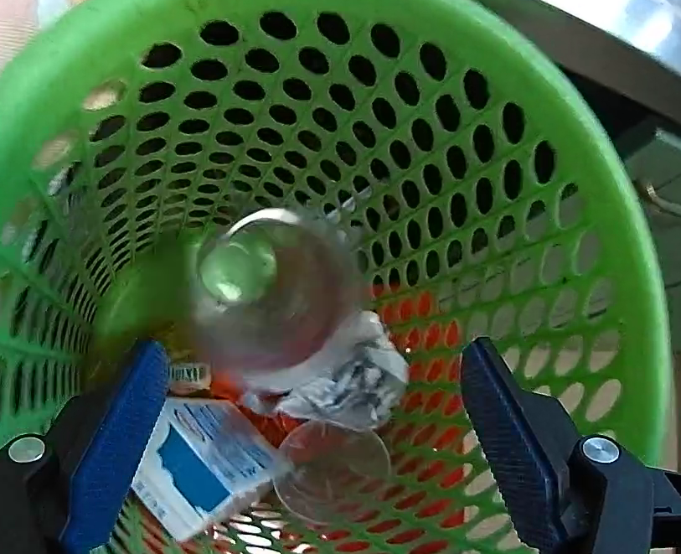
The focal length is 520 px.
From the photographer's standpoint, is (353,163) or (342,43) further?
(353,163)

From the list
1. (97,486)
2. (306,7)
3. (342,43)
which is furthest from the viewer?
(342,43)

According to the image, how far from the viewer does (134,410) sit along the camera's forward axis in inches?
3.77

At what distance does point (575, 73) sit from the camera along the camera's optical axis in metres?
0.23

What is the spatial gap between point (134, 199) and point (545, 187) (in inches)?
7.65

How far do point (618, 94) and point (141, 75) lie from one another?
249 millimetres

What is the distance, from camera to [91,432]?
0.08m

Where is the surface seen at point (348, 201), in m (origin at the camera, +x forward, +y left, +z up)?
(0.298, -0.005, 0.044)

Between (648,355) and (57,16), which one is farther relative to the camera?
(648,355)

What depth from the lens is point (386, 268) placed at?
32.3cm

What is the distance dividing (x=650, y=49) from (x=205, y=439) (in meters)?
0.29

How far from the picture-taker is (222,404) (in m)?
0.25

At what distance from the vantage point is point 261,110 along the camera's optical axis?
0.22 meters

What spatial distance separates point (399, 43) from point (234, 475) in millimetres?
208

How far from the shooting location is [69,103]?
0.12 m

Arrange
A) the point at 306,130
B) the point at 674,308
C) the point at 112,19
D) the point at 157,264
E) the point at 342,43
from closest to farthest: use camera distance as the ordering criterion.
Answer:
the point at 112,19 < the point at 342,43 < the point at 306,130 < the point at 157,264 < the point at 674,308

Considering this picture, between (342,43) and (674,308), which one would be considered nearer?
(342,43)

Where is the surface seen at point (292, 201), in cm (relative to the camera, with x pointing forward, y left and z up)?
(31.1, 2.9, 4.6)

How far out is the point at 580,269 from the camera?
0.770 ft

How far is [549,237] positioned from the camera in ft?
0.77

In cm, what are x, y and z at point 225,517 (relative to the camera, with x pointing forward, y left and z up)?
(22.7, 5.3, -11.8)

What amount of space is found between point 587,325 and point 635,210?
0.187 ft

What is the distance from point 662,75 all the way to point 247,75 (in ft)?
0.69
